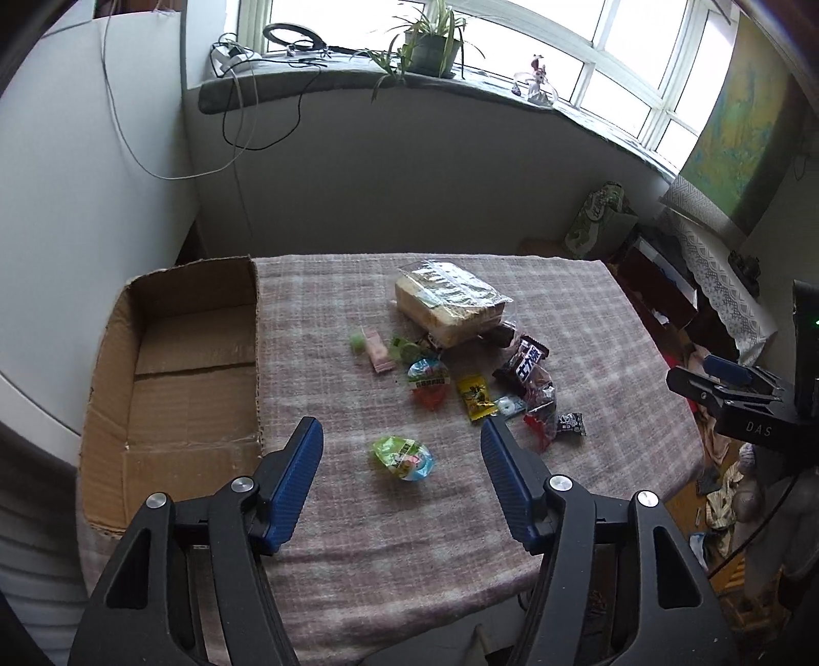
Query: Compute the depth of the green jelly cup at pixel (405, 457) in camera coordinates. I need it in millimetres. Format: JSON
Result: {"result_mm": 238}
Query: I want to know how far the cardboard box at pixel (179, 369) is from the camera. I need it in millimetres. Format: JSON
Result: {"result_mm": 258}
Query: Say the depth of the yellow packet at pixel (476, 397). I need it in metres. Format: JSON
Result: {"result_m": 0.296}
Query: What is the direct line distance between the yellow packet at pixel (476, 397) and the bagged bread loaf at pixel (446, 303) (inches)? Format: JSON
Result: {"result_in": 3.8}
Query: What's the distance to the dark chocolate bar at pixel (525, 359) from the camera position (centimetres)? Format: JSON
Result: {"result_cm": 32.1}
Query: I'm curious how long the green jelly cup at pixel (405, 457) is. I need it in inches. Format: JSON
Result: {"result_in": 2.1}
